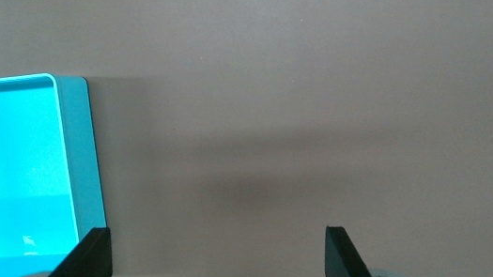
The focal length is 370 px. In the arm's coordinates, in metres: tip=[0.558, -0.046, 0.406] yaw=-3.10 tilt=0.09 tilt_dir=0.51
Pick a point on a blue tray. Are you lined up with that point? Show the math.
Blue tray: pixel (81, 158)
Going straight down, the gripper lands at: (258, 101)
Offset right in the picture ≈ -0.262 m
Offset up in the picture ≈ -0.074 m
Picture right, in the arm's axes = (cos(yaw), sin(yaw)) = (cos(-3.10), sin(-3.10)) = (-0.999, -0.042)
Picture up, in the arm's axes = (-sin(yaw), cos(yaw)) = (0.042, -0.999)
Move = offset right × picture right + offset up × picture up = -0.262 × (-0.999, -0.042) + (-0.074) × (0.042, -0.999) = (0.259, 0.085) m
New position = tip + move = (0.558, -0.046) + (0.259, 0.085) = (0.817, 0.039) m
Length of the move = √(0.259² + 0.085²) = 0.273 m
Lined up (within 0.02 m)? 0.273 ≥ 0.02, so no
